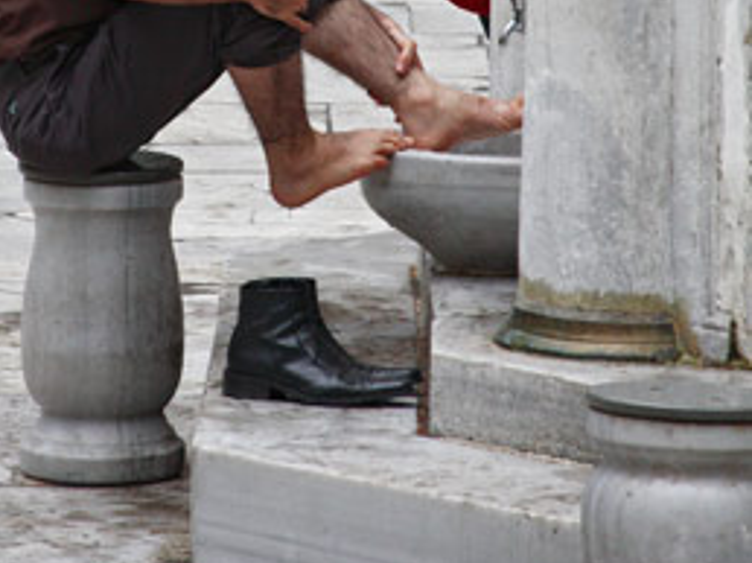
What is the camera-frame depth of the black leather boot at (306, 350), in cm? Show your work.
Edges: (226, 355), (419, 371)
Physical size across the line of sight ~ 31.7 cm
Size in the image = sqrt((419 - 226)**2 + (371 - 355)**2) = 194 px
Focal length ~ 6080 px
Distance from the camera = focal length * physical size / size in the image = 6080 * 31.7 / 194 = 993.5 cm
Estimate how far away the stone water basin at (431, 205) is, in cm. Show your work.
Edges: (361, 190), (520, 190)
Physical size across the line of sight ~ 27.1 cm
Size in the image = 520 - 361 = 159 px
Distance from the camera = focal length * physical size / size in the image = 6080 * 27.1 / 159 = 1036.3 cm
